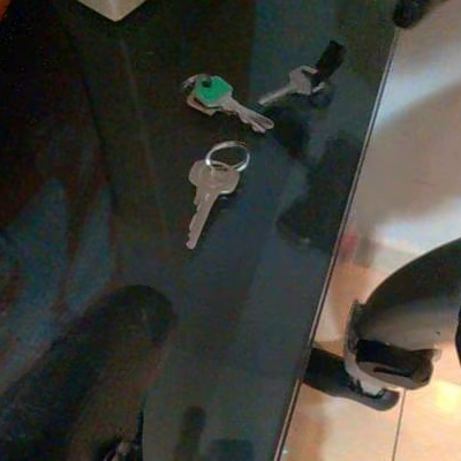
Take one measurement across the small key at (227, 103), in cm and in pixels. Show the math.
Physical size ~ 5.1 cm
Opposite edges: (197, 80), (264, 131)
Size in pixels = sqrt((264 - 197)**2 + (131 - 80)**2) = 84 px
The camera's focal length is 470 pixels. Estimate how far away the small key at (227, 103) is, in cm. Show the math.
Depth = focal length * physical size / size in pixels = 470 * 5.1 / 84 = 28.5 cm
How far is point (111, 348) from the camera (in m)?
0.07
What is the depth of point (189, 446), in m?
0.22
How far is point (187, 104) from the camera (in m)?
0.28
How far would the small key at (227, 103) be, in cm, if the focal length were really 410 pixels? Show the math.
Depth = focal length * physical size / size in pixels = 410 * 5.1 / 84 = 24.9 cm
